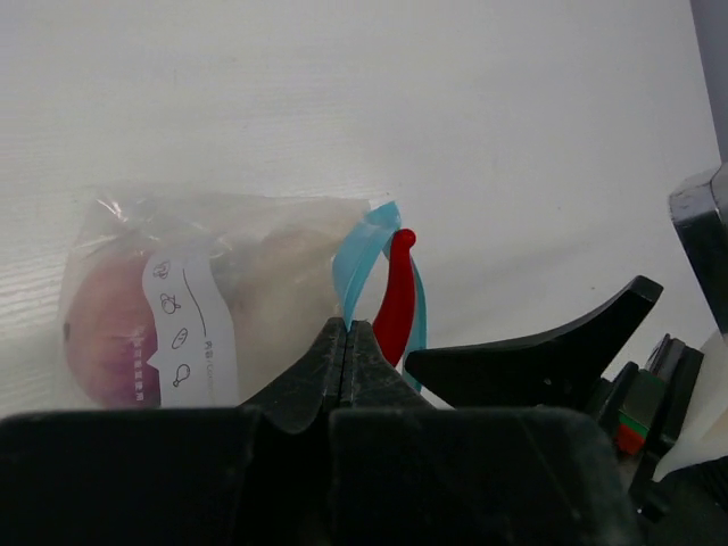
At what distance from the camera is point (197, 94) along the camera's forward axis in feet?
0.908

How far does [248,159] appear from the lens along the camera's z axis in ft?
0.947

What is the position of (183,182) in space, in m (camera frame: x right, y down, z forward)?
(-0.112, -0.059, 0.271)

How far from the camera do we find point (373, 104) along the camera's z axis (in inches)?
13.01

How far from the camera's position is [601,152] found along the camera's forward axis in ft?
1.433

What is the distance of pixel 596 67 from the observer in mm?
441

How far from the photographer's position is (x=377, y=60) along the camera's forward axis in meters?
0.334

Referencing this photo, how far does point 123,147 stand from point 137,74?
0.150 feet

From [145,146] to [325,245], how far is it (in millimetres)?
125

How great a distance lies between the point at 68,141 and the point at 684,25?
2.068 feet

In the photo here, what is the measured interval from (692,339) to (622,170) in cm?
20.5

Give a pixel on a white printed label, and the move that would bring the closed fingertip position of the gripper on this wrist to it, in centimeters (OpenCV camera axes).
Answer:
[188, 330], offset (-8.2, 0.9, 6.8)

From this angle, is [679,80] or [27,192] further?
[679,80]

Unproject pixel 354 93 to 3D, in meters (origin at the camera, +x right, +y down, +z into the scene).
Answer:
(-0.009, -0.136, 0.324)

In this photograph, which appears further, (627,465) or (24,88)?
(24,88)

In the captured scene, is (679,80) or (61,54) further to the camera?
(679,80)

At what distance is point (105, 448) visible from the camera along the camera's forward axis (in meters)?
0.033

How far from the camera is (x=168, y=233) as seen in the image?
0.265m
